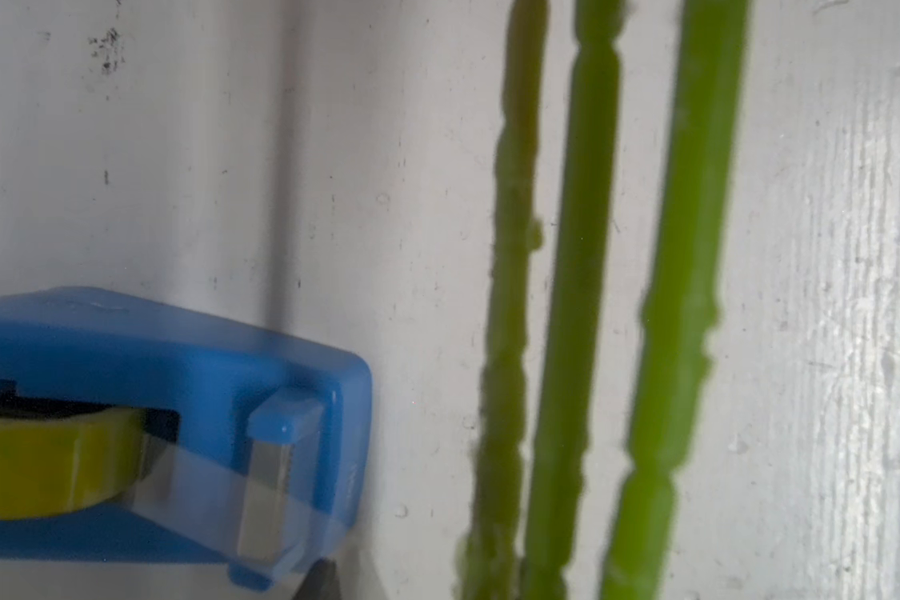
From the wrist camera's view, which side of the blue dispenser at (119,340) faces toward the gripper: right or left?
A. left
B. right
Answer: B
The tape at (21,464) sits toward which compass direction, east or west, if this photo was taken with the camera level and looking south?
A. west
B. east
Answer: B
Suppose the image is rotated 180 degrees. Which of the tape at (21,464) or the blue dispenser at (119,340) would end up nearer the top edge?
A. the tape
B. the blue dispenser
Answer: A
